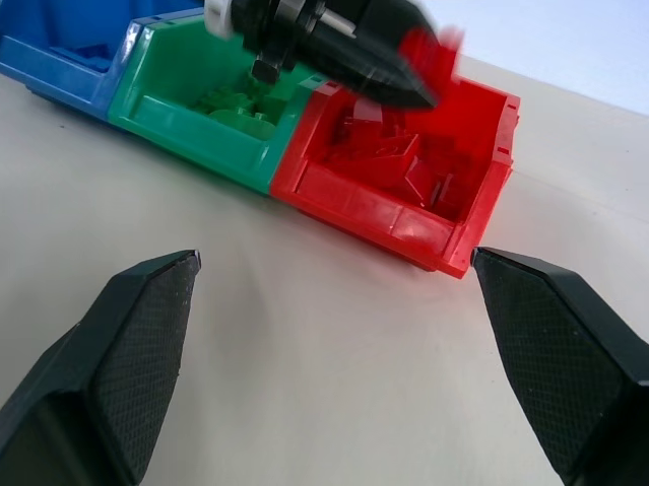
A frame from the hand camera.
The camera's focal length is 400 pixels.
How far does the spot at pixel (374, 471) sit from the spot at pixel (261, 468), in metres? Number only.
0.045

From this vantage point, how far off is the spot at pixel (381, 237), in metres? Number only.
0.240

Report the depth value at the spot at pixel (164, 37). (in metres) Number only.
0.261

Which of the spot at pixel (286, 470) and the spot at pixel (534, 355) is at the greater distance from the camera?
spot at pixel (286, 470)

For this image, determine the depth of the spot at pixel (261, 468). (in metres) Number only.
0.153

